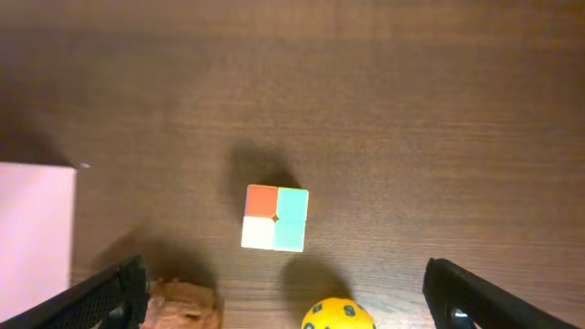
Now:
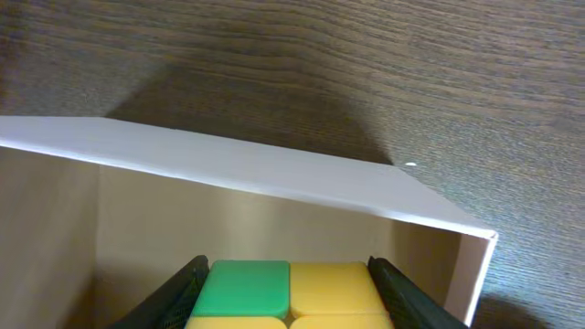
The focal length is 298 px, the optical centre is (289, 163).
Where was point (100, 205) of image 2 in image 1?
out of view
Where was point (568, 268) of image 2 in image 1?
[194, 214]
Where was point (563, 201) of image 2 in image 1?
[180, 173]
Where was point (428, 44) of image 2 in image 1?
[86, 97]
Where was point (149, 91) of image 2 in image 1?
out of view
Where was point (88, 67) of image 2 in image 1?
out of view
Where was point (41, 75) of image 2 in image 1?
out of view
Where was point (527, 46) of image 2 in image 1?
[140, 91]
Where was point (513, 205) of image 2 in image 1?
[153, 180]
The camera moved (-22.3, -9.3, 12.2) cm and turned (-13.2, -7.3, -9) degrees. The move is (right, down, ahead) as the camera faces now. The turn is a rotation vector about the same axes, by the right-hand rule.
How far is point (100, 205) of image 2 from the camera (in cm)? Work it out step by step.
Same point in image 1: out of view, so can't triangulate
Depth ≈ 19.8 cm
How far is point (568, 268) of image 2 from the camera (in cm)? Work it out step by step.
Same point in image 1: (194, 214)
Lens distortion: small
With the camera's turn undone = (194, 214) rotated by (13.2, 7.3, 9) degrees = (234, 133)
Parallax in x = 234 − 568 = -334 px
Pixels from centre = 234 − 289 = -55 px
Depth = (focal length × move right − pixels from centre × move ahead) ÷ parallax = (298 × (-22.3) − (-55) × 12.2) ÷ (-334) = (-6645.4 − (-671)) ÷ (-334) = -5974.4 ÷ (-334) = 17.9 cm
